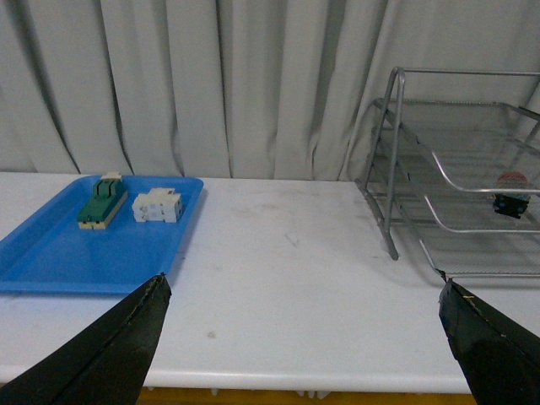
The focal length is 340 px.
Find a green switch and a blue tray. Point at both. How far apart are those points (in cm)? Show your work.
Green switch: at (102, 202), depth ≈ 58.2 cm
Blue tray: at (51, 253), depth ≈ 51.8 cm
Difference across the image ≈ 9.2 cm
Depth difference = 58.2 - 51.8 = 6.4 cm
Distance = √(difference across the image² + depth difference²) = √(9.2² + 6.4²) = 11.2 cm
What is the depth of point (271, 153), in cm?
71.7
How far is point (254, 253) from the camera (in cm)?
52.9
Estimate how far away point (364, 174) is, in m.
0.738
